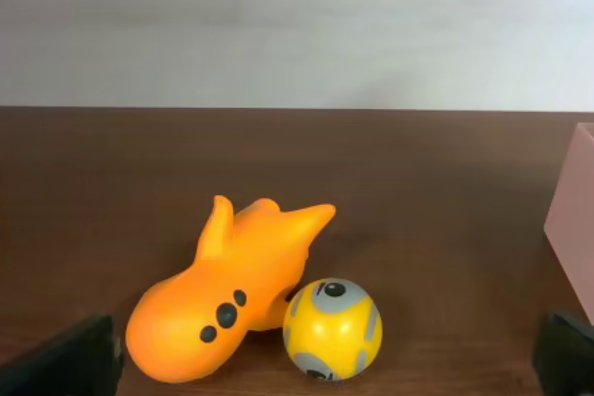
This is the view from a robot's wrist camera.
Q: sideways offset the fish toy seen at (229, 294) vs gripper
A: About 6 centimeters to the left, I think.
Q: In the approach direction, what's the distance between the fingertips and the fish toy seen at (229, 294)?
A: Estimated 13 centimeters.
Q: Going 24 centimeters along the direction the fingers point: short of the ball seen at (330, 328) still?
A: No
